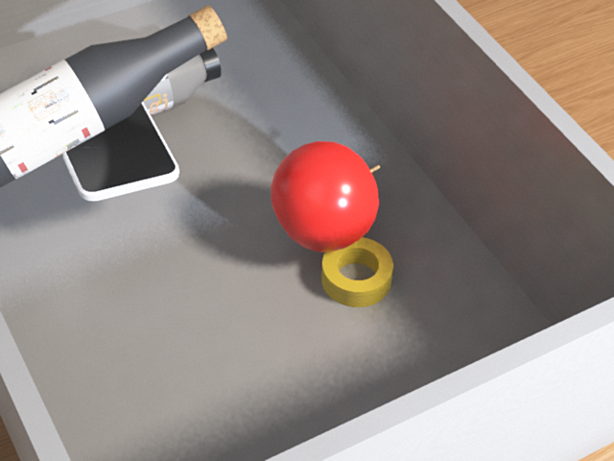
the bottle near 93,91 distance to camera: 85.7 cm
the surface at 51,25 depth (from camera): 107.7 cm
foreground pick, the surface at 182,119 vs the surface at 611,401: the surface at 611,401
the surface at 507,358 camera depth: 65.4 cm
